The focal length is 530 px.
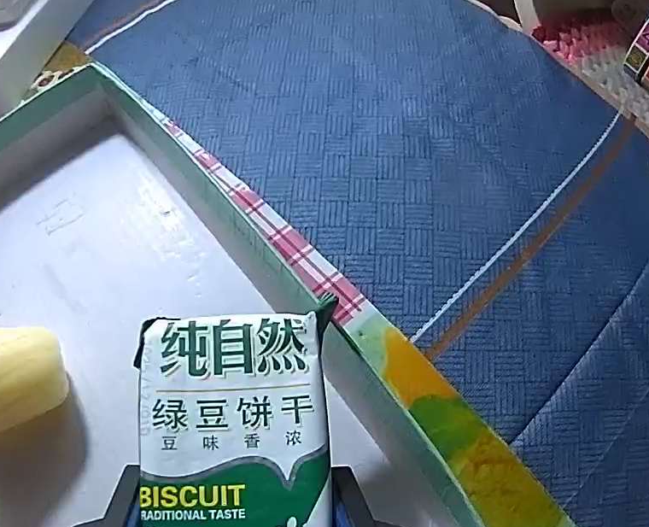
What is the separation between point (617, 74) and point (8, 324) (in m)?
0.333

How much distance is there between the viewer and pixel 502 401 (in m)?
0.163

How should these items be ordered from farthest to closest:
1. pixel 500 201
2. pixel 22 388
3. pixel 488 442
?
pixel 500 201 > pixel 488 442 > pixel 22 388

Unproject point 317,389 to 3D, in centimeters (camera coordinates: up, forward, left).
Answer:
(-2.6, 10.9, 0.1)

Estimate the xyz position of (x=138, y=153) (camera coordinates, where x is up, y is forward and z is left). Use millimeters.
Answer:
(48, 207, 75)

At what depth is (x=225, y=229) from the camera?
0.576 feet

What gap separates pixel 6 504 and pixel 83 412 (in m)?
0.043

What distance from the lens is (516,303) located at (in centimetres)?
17.9

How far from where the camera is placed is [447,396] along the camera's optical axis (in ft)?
0.532

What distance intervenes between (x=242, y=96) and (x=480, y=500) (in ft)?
0.610

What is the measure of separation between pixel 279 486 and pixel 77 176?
163 millimetres

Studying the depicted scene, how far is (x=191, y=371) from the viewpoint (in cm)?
10.7

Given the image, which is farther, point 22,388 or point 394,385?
point 394,385

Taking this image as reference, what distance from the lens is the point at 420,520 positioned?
0.143 metres

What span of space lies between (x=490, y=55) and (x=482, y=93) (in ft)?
0.104

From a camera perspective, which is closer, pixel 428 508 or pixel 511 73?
pixel 428 508

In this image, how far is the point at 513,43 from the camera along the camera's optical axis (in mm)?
248

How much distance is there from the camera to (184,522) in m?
0.091

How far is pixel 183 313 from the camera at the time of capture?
6.80 inches

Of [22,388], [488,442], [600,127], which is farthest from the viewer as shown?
[600,127]

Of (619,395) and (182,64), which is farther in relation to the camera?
(182,64)

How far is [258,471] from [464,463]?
82 millimetres

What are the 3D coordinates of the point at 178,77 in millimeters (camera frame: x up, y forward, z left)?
(90, 231, 65)
